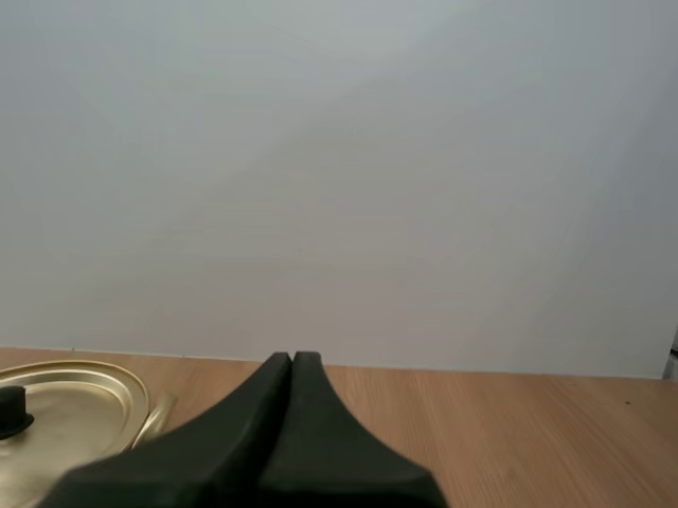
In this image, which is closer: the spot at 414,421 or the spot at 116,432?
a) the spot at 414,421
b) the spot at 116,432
b) the spot at 116,432
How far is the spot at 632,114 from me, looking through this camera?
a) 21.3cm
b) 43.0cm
b) 43.0cm
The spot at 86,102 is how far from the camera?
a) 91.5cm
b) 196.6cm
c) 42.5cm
c) 42.5cm
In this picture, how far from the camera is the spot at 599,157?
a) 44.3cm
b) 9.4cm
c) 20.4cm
a) 44.3cm
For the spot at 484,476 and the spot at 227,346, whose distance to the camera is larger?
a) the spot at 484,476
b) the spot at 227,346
b) the spot at 227,346
